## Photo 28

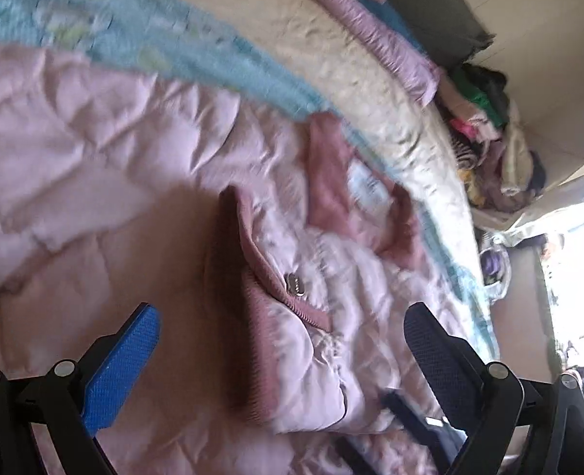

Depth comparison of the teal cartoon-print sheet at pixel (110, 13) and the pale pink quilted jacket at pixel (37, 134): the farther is the teal cartoon-print sheet.
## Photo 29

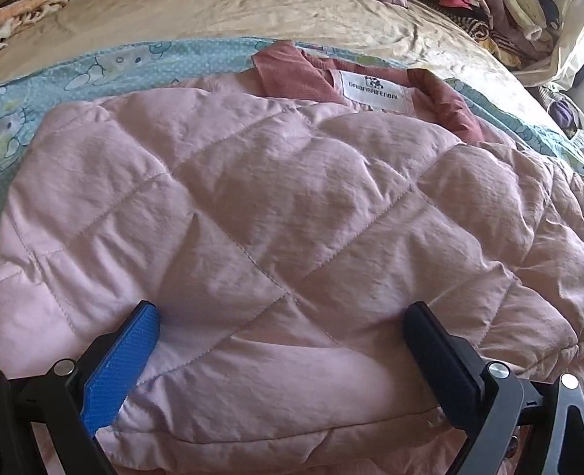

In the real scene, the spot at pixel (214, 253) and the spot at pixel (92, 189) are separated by 58mm, point to point.
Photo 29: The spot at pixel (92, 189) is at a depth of 100mm.
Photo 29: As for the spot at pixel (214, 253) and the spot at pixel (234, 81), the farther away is the spot at pixel (234, 81).
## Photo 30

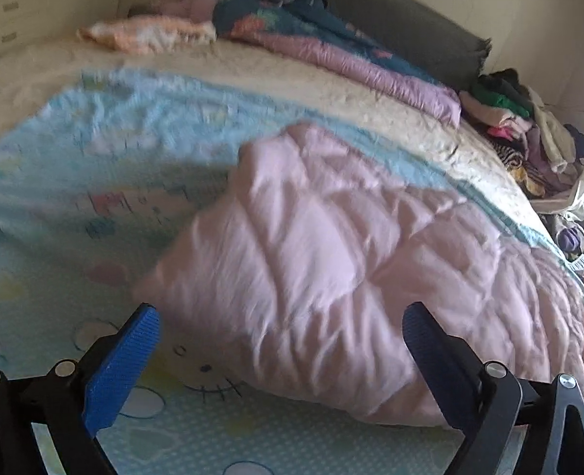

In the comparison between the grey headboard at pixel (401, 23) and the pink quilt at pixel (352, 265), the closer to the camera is the pink quilt.
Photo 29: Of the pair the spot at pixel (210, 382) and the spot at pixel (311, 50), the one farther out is the spot at pixel (311, 50).
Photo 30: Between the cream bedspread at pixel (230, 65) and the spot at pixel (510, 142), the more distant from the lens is the spot at pixel (510, 142).
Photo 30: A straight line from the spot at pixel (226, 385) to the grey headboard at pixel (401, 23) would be 2120mm long.
